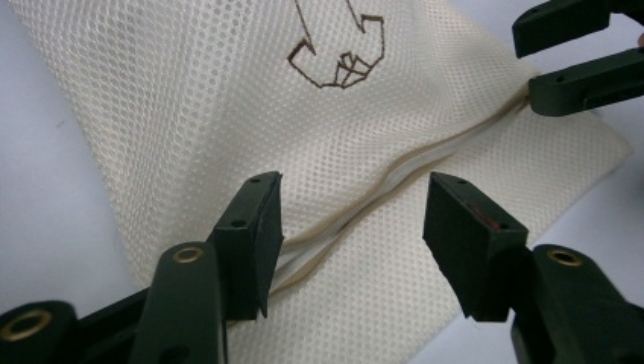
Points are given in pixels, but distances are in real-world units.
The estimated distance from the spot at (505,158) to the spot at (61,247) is 25.4 cm.
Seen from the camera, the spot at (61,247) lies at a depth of 15.9 cm.
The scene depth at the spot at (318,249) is 17.5 cm.
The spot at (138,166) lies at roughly 15.3 cm from the camera.
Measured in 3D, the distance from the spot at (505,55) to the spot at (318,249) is 20.1 cm.
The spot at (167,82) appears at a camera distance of 14.6 cm.
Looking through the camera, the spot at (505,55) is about 24.2 cm away.
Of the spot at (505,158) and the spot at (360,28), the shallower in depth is the spot at (360,28).
